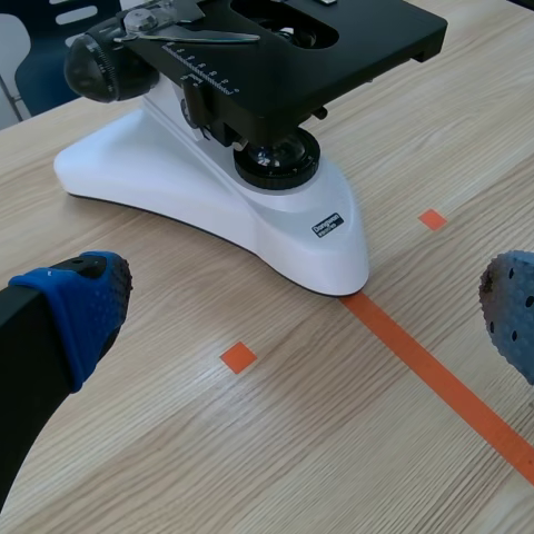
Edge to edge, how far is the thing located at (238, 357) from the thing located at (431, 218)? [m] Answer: 0.196 meters
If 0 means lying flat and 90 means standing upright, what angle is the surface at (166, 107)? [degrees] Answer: 89°
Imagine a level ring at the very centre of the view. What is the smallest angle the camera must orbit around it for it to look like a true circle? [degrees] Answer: 36°
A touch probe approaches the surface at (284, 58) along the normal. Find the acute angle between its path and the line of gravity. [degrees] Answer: 0°
